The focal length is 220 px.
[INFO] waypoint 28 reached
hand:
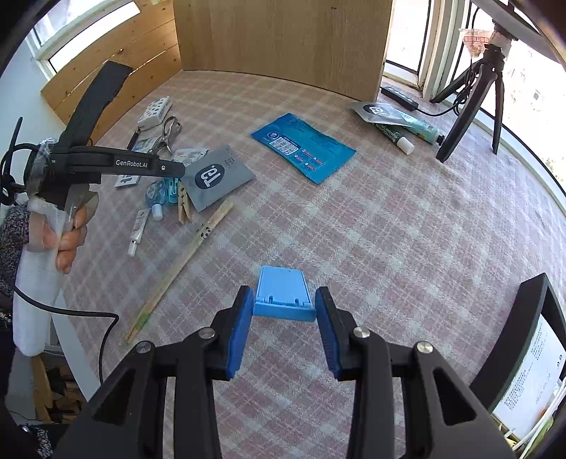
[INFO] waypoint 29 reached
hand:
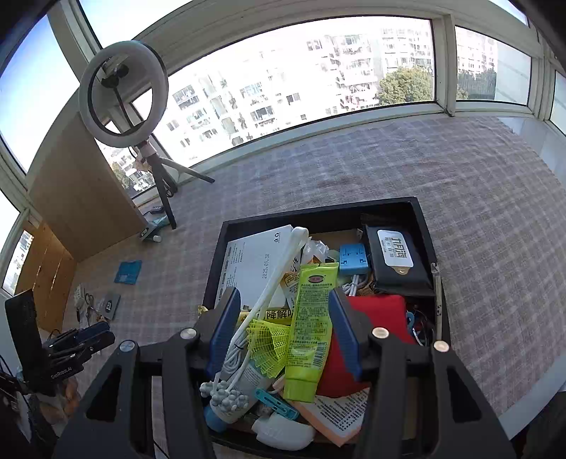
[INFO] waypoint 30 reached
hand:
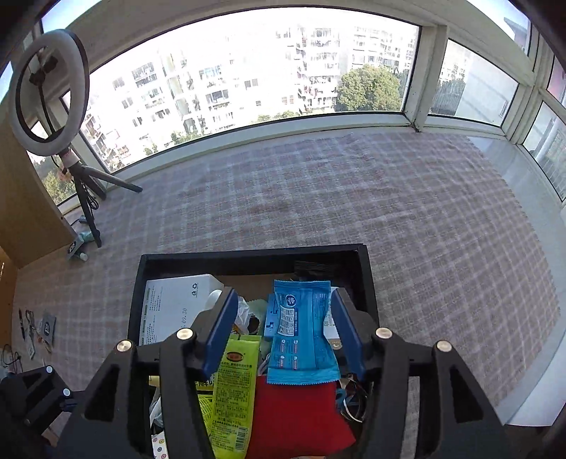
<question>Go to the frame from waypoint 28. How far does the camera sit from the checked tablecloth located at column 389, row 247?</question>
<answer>Its depth is about 186 mm.</answer>
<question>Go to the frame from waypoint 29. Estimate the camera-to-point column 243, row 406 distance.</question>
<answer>180 mm, roughly.</answer>
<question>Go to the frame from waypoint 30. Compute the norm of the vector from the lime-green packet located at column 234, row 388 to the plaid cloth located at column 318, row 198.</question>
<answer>Looks like 309 mm.</answer>
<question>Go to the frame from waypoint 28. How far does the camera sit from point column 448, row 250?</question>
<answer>The depth is 174 mm.</answer>
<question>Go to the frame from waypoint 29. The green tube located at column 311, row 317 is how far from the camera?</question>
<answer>199 mm, roughly.</answer>
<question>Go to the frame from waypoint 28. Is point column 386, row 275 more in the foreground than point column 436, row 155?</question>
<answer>Yes</answer>
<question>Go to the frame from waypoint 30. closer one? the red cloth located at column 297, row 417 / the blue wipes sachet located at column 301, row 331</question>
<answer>The red cloth is nearer.</answer>
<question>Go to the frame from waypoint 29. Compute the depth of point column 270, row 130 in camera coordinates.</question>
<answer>546 mm or so.</answer>
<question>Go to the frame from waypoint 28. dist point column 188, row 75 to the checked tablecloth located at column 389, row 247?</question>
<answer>I'd say 607 mm.</answer>
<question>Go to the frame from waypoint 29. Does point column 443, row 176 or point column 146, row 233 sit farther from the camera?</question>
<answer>Point column 146, row 233 sits farther back.</answer>
